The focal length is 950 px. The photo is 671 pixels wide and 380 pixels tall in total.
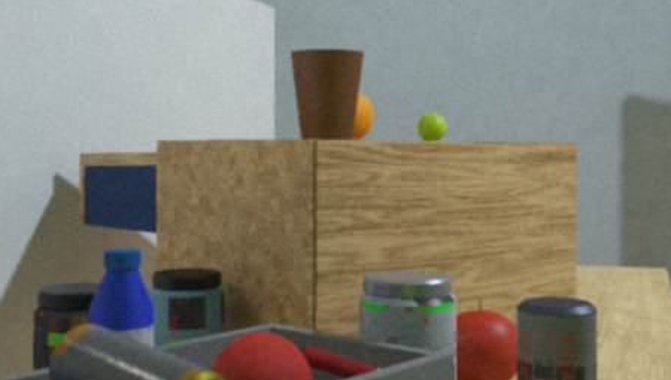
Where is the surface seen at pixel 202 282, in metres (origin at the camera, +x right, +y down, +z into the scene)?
(-0.136, 0.094, 0.980)

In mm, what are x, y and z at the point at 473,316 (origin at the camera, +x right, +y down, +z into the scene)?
(134, 123, 926)

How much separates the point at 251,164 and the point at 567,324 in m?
0.48

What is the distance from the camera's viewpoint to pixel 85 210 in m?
1.31

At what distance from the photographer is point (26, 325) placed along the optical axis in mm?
1267

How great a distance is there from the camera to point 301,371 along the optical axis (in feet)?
2.38

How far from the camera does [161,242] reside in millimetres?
1138

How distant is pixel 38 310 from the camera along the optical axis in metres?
0.84

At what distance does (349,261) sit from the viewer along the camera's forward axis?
989 mm

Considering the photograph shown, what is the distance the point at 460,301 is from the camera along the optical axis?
1.12 metres

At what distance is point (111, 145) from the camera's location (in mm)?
1456

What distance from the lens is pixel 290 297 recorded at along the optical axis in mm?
976

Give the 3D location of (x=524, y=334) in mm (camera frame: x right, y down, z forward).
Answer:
(125, 95, 630)
